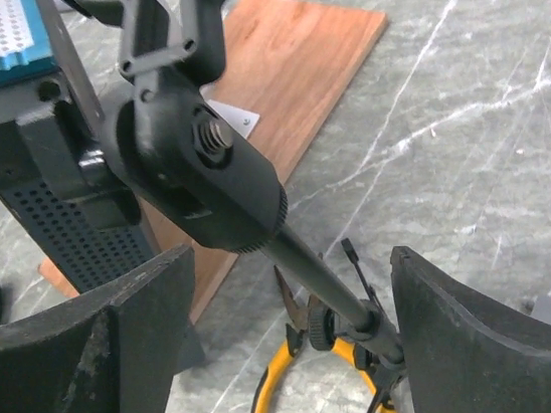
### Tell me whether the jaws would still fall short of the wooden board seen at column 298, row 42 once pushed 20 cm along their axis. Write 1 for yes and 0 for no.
1

